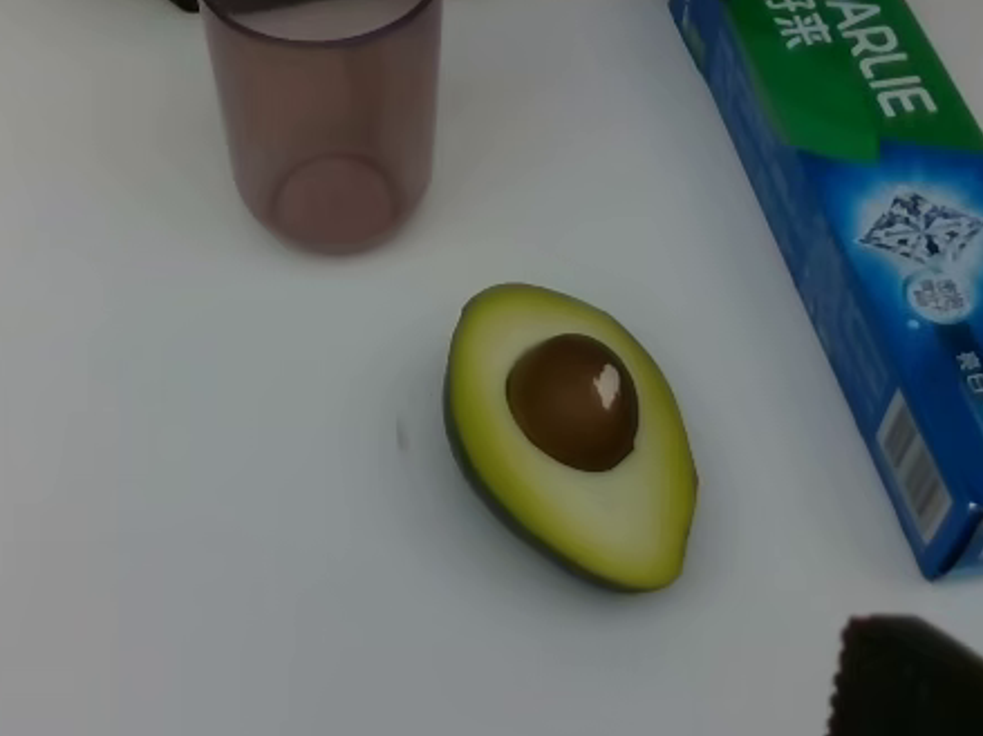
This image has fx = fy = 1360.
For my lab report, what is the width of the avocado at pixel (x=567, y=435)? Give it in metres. 0.081
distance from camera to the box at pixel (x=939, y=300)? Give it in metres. 0.364
